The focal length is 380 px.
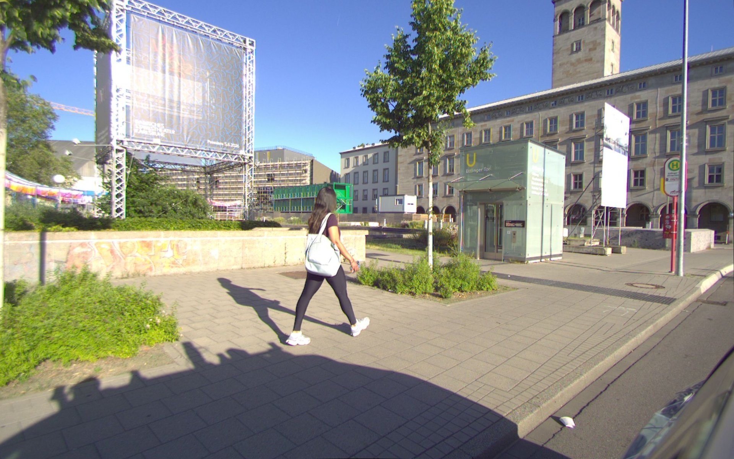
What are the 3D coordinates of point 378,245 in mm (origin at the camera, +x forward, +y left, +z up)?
(18322, -775, -935)

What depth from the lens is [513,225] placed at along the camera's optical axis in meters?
13.7

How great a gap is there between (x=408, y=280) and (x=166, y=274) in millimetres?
5242

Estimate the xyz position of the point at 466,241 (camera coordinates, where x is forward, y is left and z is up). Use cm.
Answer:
(1507, -417, -65)

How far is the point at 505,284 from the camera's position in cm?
867

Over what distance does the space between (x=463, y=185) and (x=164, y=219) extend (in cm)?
1111

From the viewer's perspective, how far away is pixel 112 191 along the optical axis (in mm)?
13402

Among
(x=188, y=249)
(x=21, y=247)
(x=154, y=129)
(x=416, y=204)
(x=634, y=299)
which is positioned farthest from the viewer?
(x=416, y=204)

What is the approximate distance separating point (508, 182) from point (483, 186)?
3.21ft

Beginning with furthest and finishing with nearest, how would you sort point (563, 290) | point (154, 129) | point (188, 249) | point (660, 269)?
1. point (154, 129)
2. point (660, 269)
3. point (188, 249)
4. point (563, 290)

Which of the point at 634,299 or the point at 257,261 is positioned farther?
the point at 257,261

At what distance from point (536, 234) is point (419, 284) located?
27.3 feet

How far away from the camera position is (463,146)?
1518 cm

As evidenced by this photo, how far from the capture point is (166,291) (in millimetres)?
6461

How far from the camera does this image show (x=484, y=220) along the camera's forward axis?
1483 centimetres

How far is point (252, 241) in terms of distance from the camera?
9.62 m

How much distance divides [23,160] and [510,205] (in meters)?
69.4

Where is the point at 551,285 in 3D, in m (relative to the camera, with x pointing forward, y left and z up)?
(8.44, -4.21, -1.30)

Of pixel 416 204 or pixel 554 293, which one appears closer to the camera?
pixel 554 293

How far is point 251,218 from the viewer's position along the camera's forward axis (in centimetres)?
1568

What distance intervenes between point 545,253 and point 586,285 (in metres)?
5.96

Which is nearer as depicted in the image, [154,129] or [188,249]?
[188,249]

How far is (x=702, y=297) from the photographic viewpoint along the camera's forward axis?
8.35m
